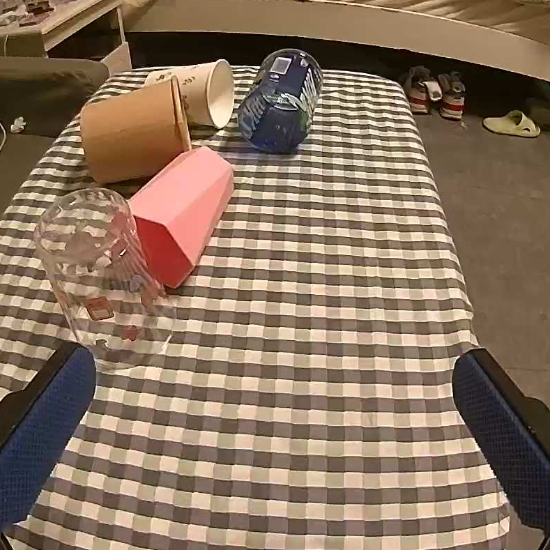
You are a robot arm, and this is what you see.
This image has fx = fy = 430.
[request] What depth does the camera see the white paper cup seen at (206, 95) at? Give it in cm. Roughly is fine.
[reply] About 40 centimetres.
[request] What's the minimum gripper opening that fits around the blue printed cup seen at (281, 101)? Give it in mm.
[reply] About 63 millimetres.
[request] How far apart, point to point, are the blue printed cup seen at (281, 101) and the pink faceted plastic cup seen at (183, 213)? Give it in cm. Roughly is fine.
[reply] About 16 centimetres.
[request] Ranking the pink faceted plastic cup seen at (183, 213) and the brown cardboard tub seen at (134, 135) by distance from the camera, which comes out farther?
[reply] The brown cardboard tub.
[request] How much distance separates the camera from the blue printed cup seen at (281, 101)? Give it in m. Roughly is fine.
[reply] About 0.37 metres.
